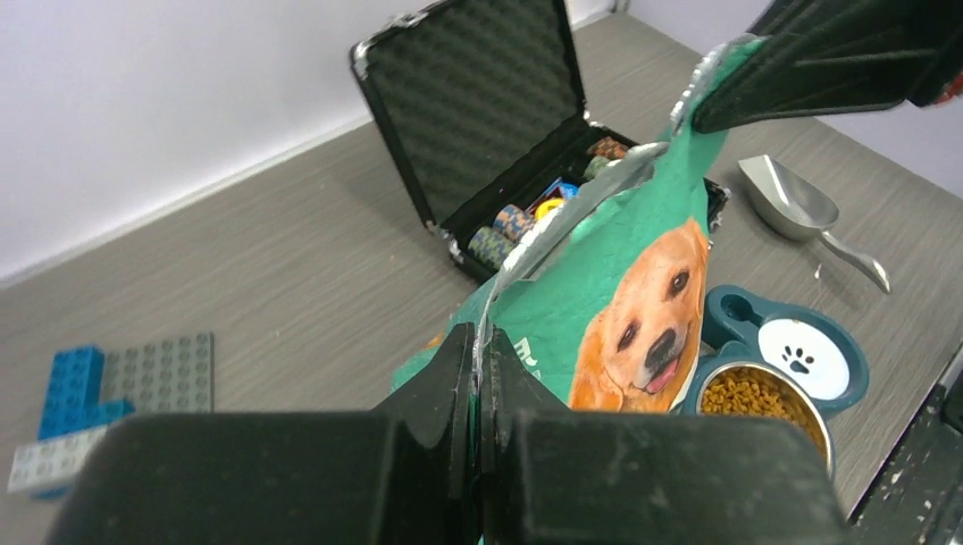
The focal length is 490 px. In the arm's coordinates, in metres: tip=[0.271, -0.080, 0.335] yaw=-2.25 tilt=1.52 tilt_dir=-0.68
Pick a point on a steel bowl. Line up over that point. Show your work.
Steel bowl: pixel (763, 374)
Where the gripper would land: (472, 529)
Offset right in the image ≈ 0.259 m
Offset up in the image ≈ 0.113 m
Image right, in the arm's axes = (cos(yaw), sin(yaw)) = (cos(-2.25), sin(-2.25)) = (-0.628, -0.778)
Image up, in the arm's axes = (-sin(yaw), cos(yaw)) = (0.778, -0.628)
Move = offset right * image right + offset up * image up = 0.259 * (-0.628, -0.778) + 0.113 * (0.778, -0.628) = (-0.075, -0.272) m
New position = tip + move = (0.271, -0.080) + (-0.075, -0.272) = (0.196, -0.352) m
Length of the move = sqrt((-0.075)^2 + (-0.272)^2) = 0.282 m
Already lined up (within 0.02 m)? 0.282 >= 0.02, so no
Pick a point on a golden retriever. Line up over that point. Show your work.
Golden retriever: pixel (639, 341)
Where the gripper would land: (472, 529)
Offset right in the image ≈ 0.074 m
Offset up in the image ≈ 0.030 m
Image right, in the arm's axes = (cos(yaw), sin(yaw)) = (cos(-2.25), sin(-2.25)) = (-0.628, -0.778)
Image up, in the arm's axes = (-sin(yaw), cos(yaw)) = (0.778, -0.628)
Move = offset right * image right + offset up * image up = 0.074 * (-0.628, -0.778) + 0.030 * (0.778, -0.628) = (-0.023, -0.076) m
New position = tip + move = (0.271, -0.080) + (-0.023, -0.076) = (0.248, -0.156) m
Length of the move = sqrt((-0.023)^2 + (-0.076)^2) = 0.079 m
Already lined up (within 0.02 m)? 0.079 >= 0.02, so no
